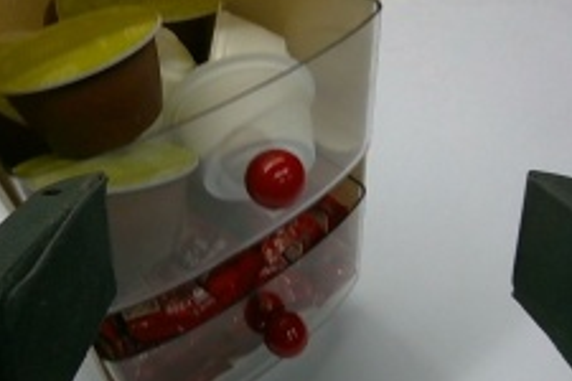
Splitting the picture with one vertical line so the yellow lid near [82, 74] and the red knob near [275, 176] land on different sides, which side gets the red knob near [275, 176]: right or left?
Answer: Right
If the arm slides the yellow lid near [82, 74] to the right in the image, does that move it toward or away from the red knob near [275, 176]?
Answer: Toward
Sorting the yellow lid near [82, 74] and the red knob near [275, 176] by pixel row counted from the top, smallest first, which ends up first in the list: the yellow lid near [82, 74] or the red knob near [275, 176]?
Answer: The yellow lid
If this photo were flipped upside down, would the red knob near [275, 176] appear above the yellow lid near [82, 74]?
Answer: Yes
